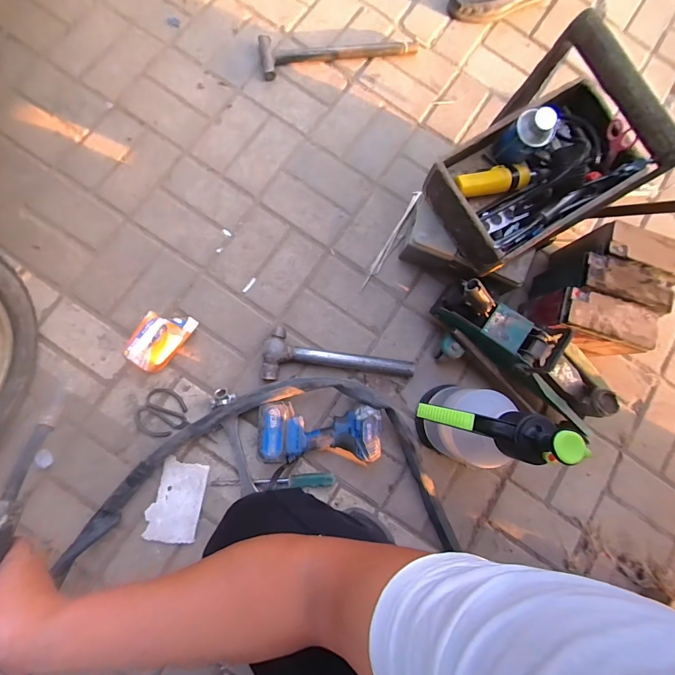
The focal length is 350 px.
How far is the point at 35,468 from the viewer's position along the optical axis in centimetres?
67.3

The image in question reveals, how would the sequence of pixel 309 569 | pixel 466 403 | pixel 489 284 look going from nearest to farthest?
pixel 309 569
pixel 466 403
pixel 489 284

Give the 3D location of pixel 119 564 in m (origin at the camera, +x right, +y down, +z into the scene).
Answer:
(-0.416, 0.434, 0.667)

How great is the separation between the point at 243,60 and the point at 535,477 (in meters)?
1.161

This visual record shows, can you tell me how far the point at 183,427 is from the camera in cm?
69.8

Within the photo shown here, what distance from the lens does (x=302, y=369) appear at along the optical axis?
2.432 ft

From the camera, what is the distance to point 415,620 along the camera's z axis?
0.674 ft

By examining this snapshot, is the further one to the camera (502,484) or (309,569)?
(502,484)

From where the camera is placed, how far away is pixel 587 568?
74.2 centimetres

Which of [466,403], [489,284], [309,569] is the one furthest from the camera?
[489,284]

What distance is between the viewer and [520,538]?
0.725 m

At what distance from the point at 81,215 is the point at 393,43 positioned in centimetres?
82.8

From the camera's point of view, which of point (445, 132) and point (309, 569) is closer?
point (309, 569)

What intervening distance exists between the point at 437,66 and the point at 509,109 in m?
0.383

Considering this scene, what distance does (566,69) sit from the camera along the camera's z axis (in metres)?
0.888

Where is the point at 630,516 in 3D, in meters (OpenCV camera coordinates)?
(0.633, 0.389, 0.756)

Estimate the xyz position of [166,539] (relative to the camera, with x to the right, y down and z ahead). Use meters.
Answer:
(-0.328, 0.388, 0.671)

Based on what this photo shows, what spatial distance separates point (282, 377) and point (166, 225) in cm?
42.1

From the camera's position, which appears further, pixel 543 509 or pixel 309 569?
pixel 543 509

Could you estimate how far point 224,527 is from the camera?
0.399m

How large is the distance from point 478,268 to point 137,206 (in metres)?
0.729

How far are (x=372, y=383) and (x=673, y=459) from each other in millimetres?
720

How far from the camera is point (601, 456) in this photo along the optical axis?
755mm
